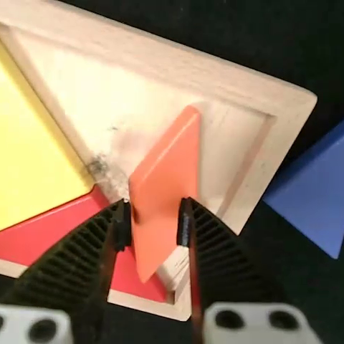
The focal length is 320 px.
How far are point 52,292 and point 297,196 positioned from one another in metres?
0.093

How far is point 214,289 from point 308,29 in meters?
0.085

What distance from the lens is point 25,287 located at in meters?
0.084

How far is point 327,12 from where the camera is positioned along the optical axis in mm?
104

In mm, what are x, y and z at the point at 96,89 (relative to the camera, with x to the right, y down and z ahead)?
(-27, -30, 114)

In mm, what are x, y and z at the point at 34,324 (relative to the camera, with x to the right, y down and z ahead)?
(-31, 34, 72)

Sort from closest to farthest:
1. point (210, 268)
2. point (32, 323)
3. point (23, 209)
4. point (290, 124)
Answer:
point (32, 323) < point (210, 268) < point (290, 124) < point (23, 209)

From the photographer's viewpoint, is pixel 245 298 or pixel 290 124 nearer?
pixel 245 298

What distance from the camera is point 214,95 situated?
0.115m

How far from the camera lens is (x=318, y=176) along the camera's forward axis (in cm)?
12.4

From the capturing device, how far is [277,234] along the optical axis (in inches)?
5.92

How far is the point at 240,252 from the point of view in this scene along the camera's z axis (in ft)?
0.324

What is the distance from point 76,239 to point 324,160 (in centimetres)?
9.0

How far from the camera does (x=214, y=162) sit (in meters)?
0.130

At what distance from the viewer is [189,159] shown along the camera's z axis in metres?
0.123

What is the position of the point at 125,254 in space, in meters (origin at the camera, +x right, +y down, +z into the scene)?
(-0.021, 0.038, 0.147)

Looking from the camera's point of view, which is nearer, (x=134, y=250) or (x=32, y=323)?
(x=32, y=323)

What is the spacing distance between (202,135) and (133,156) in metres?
0.028

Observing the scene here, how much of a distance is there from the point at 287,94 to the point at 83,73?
69 mm

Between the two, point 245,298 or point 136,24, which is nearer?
point 245,298

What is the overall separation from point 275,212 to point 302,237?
0.020 metres

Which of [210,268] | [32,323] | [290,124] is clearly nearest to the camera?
[32,323]

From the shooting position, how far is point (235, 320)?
7.8 centimetres
